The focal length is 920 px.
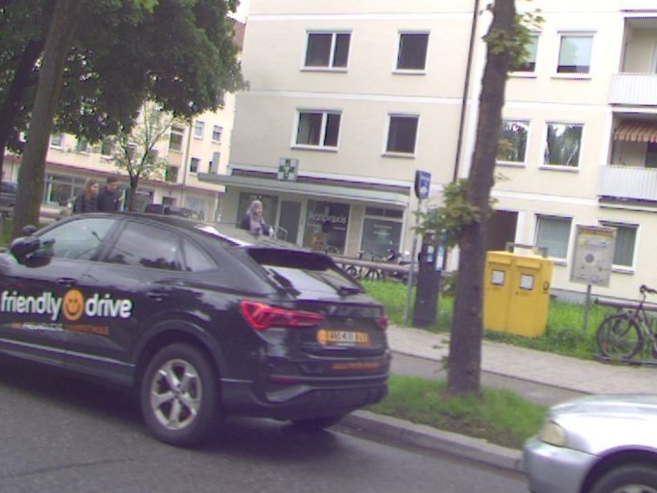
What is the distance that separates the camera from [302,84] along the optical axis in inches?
1400

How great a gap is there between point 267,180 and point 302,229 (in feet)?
7.33

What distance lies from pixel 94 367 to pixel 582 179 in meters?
24.6

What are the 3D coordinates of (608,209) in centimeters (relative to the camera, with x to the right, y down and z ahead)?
(893, -113, 2861)

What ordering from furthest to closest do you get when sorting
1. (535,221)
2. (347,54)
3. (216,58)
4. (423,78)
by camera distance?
(347,54) > (423,78) > (535,221) > (216,58)

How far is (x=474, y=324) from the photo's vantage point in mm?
8488

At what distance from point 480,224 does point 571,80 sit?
22669 millimetres

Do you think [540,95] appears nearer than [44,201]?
No

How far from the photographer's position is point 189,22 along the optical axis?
21.9 meters

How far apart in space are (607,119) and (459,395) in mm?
22427

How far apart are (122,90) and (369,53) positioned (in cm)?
966

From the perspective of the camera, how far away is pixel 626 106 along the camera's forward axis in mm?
28443

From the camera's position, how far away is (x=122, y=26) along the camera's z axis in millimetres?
22962

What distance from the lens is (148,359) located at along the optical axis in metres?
6.69

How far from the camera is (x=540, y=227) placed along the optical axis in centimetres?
3010

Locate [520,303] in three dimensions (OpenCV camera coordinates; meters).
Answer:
(3.00, 0.85, 14.11)

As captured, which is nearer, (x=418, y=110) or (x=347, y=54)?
(x=418, y=110)

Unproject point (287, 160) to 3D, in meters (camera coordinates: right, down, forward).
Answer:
(-1.50, -3.17, 35.04)

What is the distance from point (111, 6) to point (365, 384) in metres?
15.2

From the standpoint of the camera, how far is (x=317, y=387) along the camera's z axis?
20.7 feet

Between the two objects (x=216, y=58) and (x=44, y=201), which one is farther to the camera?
(x=216, y=58)

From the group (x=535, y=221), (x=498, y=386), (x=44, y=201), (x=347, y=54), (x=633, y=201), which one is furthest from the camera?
(x=347, y=54)

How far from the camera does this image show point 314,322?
252 inches
